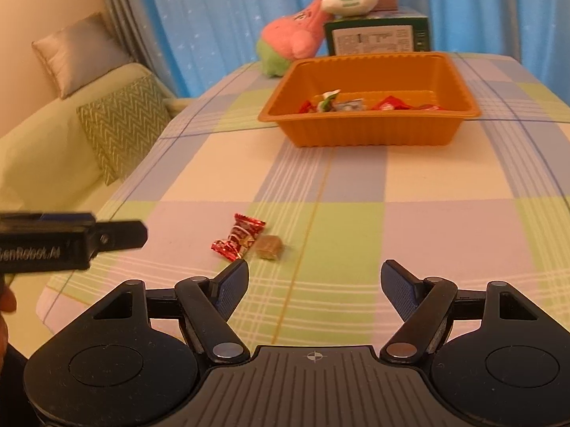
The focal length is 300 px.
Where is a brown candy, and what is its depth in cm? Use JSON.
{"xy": [270, 246], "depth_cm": 26.8}
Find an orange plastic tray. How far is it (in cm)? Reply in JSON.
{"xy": [419, 78], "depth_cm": 45.9}
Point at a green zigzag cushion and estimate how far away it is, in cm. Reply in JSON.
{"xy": [122, 124], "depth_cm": 102.8}
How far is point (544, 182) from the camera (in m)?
0.28
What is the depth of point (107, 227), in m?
0.14
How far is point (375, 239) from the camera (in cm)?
27.0
